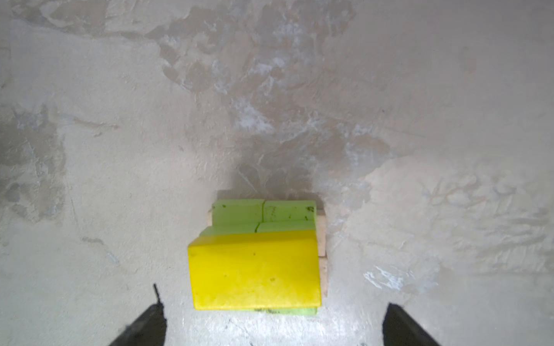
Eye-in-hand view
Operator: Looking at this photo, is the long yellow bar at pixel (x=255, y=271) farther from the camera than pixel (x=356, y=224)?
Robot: No
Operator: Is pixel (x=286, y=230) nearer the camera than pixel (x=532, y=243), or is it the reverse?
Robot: pixel (x=286, y=230)
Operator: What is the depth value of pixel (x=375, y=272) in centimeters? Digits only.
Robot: 17.3
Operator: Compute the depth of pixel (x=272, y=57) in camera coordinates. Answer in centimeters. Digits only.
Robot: 16.9
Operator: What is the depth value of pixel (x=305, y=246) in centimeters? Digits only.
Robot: 11.5
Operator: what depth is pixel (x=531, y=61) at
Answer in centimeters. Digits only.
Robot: 15.6
